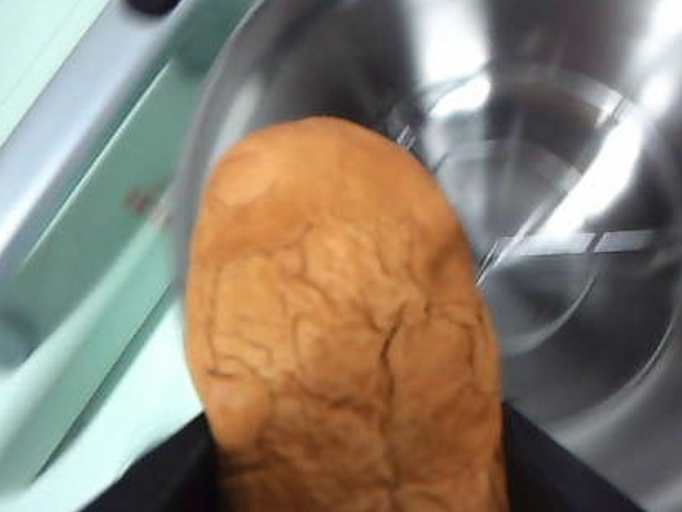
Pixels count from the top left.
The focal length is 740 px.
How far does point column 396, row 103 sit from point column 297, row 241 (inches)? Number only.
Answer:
4.2
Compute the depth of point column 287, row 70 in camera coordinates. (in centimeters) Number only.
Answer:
19.4
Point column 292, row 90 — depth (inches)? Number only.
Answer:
7.7
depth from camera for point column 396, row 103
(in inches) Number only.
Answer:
8.3
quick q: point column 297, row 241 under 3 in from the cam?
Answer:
Nope.
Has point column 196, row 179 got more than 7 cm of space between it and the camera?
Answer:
Yep.
